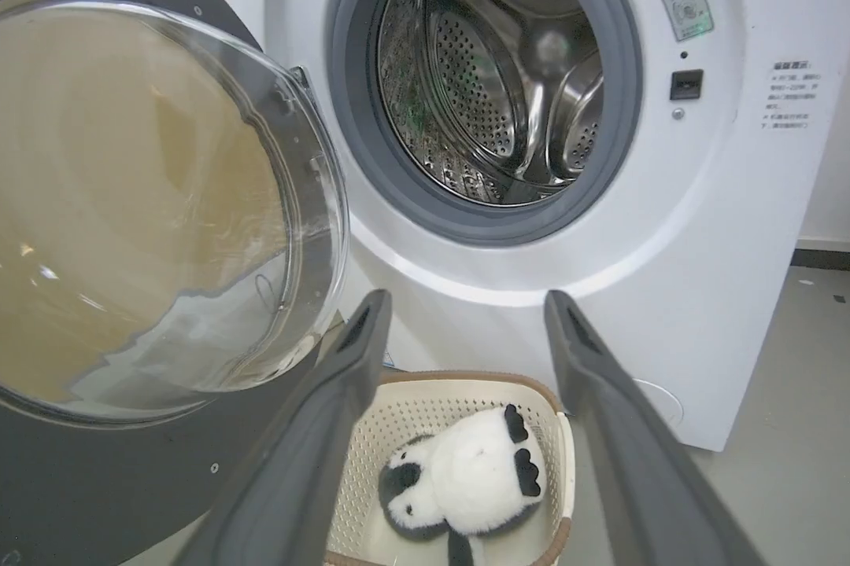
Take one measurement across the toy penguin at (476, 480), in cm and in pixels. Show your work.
Real size ≈ 21.0 cm
Edge pixels: (397, 532), (537, 441)
Size in the image = √((537 − 397)² + (532 − 441)²) = 167 px
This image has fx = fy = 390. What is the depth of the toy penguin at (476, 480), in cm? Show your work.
Distance from the camera = focal length × real size / size in the image = 390 × 21.0 / 167 = 49.0 cm
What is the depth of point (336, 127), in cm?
47.6
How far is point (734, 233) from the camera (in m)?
0.333
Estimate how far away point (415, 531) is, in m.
0.467
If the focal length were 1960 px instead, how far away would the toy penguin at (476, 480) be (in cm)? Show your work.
Distance from the camera = focal length × real size / size in the image = 1960 × 21.0 / 167 = 246.5 cm
